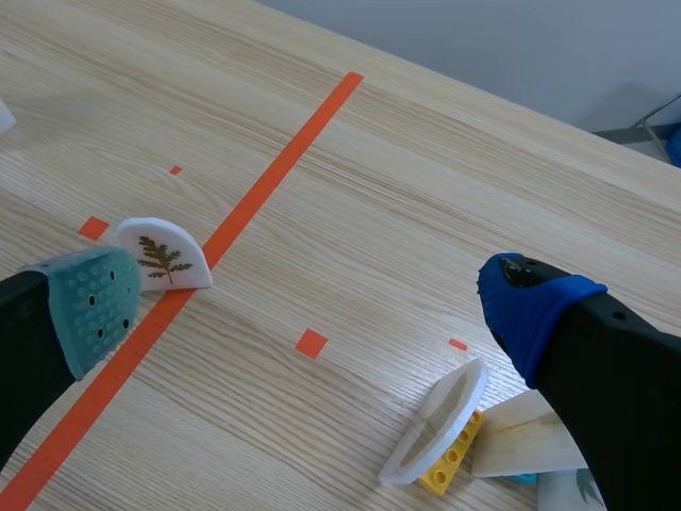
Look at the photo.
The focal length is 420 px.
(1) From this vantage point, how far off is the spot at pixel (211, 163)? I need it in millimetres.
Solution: 412 mm
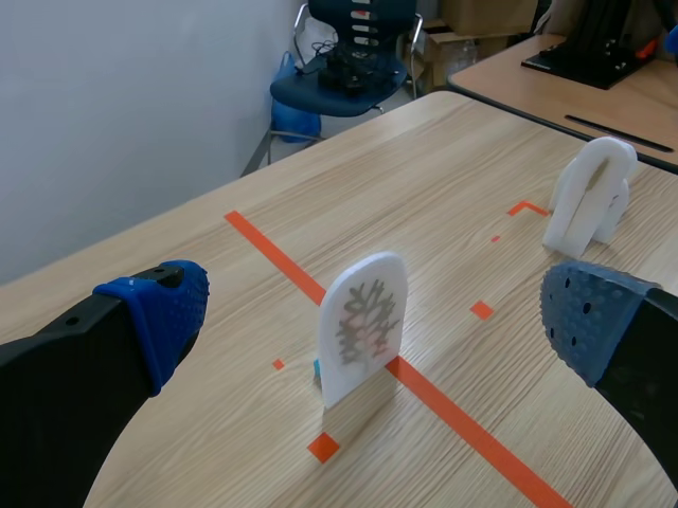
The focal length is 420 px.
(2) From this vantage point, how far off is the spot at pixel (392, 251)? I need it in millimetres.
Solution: 507 mm
